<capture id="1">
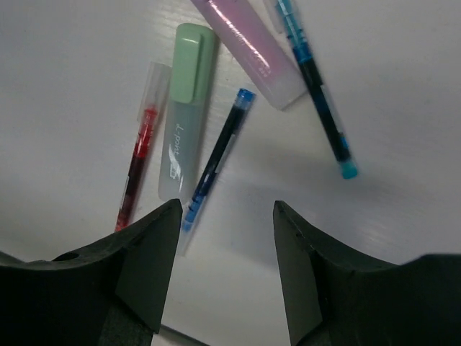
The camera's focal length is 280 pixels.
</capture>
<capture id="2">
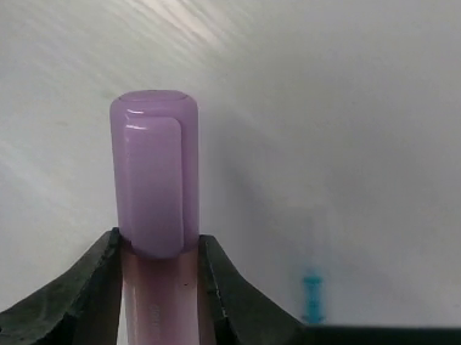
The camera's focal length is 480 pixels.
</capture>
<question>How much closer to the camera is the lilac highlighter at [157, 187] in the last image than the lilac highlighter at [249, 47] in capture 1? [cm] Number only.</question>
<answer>3.6</answer>
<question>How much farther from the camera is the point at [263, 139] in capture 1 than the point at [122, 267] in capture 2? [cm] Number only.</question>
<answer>5.3</answer>
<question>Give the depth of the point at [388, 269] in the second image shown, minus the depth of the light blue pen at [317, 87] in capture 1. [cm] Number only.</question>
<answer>4.0</answer>
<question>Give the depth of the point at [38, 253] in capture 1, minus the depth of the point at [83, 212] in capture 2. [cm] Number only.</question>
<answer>7.0</answer>
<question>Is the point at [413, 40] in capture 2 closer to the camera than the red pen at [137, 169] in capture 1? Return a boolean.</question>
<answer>true</answer>
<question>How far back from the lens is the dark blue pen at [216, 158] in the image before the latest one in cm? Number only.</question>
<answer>19.1</answer>
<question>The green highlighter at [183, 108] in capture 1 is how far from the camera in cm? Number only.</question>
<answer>18.1</answer>
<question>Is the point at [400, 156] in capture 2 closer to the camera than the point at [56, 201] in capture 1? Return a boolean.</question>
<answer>true</answer>
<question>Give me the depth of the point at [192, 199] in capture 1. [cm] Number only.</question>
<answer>20.5</answer>
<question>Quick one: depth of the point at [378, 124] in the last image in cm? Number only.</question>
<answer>18.7</answer>
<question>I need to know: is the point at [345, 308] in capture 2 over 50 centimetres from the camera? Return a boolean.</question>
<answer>false</answer>
